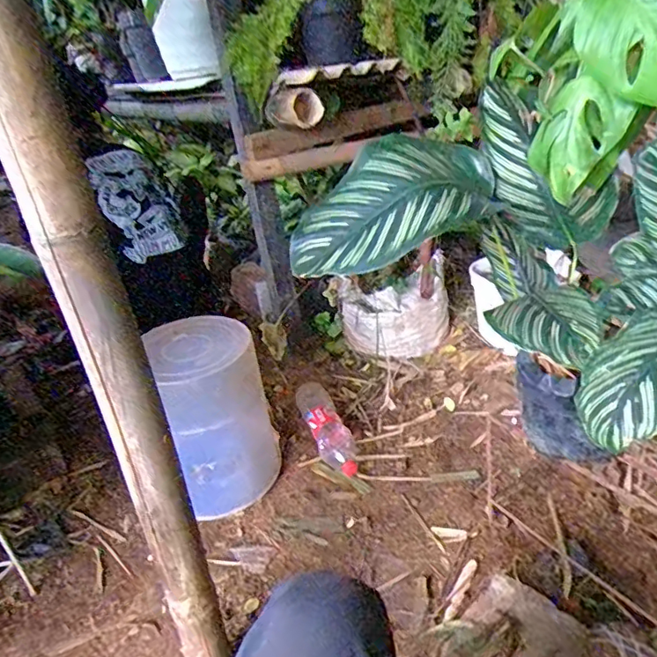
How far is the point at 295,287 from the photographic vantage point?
4.806ft

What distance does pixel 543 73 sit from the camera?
545 millimetres

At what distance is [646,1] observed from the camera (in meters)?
0.454

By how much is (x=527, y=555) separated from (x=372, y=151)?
0.762m

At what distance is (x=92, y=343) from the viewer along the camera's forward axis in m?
0.529

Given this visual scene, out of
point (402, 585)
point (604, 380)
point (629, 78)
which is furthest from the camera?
point (402, 585)

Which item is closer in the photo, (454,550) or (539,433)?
(539,433)

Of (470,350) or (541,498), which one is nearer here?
(541,498)

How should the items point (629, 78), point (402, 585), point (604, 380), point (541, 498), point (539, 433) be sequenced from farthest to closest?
1. point (541, 498)
2. point (402, 585)
3. point (539, 433)
4. point (604, 380)
5. point (629, 78)

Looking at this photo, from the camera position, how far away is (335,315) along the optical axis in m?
1.596

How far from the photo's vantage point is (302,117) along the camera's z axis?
1164 mm

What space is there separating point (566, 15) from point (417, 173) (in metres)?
0.213

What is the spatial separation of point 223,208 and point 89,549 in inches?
57.19

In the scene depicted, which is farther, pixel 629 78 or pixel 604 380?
pixel 604 380

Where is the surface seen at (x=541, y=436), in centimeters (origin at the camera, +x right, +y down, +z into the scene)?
(31.4, 15.9, 80.2)

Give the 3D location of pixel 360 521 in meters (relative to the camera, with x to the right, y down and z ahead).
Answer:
(0.067, 0.401, 1.124)

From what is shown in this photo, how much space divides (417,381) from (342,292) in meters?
0.328

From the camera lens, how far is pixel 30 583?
107.3cm

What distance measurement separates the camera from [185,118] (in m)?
2.004

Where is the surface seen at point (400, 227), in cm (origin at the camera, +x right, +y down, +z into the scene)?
(8.2, -11.5, 62.0)

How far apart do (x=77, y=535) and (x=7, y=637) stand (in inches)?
8.85

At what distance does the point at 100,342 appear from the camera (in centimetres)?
53.6

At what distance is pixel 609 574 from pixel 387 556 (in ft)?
1.274
